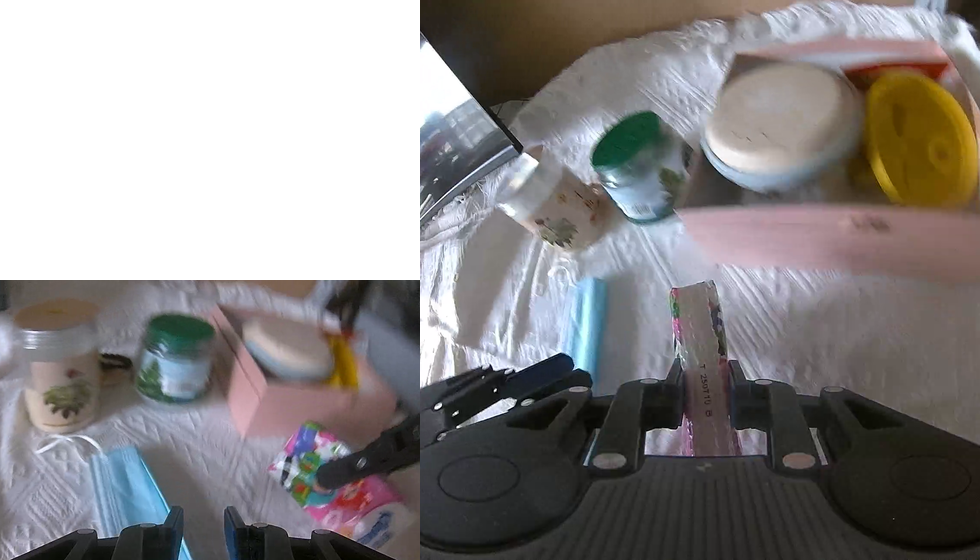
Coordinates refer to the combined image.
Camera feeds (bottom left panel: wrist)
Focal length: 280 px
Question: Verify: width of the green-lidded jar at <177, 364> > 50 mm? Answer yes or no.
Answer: Yes

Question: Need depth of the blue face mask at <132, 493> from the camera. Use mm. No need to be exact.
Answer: 194

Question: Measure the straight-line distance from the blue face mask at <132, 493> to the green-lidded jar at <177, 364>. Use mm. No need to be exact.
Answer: 114

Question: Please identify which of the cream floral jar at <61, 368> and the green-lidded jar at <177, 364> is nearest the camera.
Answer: cream floral jar

